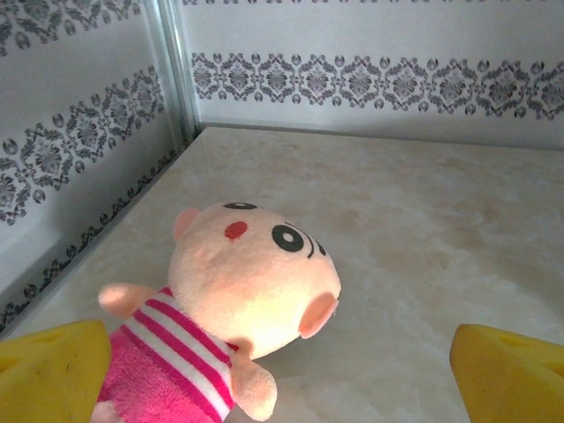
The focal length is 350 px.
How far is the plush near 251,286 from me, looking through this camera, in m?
0.197 metres.
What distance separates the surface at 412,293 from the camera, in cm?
28.4 centimetres.
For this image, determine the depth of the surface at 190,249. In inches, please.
8.4 inches.
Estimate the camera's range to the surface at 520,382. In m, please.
0.069 metres.
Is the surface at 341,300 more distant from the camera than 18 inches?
No.
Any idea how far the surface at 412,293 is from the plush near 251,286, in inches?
6.1 inches.
